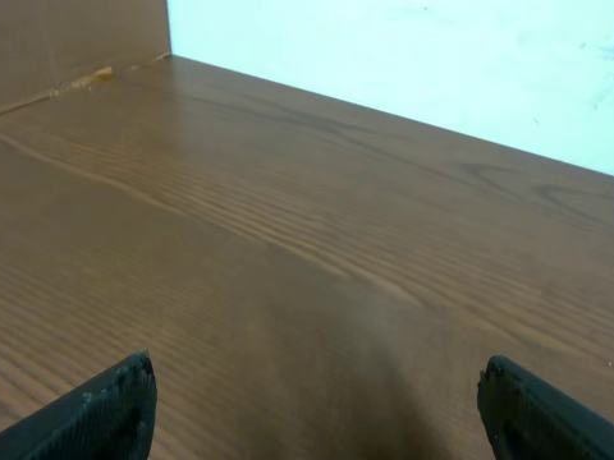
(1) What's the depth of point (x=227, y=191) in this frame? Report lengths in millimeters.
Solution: Along the camera's viewing axis, point (x=227, y=191) is 415 millimeters out.
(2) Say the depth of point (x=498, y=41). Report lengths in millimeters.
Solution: Point (x=498, y=41) has a depth from the camera of 498 millimeters.
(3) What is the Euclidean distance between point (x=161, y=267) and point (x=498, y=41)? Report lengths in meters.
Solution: Taking depth into account, point (x=161, y=267) and point (x=498, y=41) are 0.466 meters apart.
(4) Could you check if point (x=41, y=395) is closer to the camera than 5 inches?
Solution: Nope
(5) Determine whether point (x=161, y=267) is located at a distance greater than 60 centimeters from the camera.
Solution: Nope
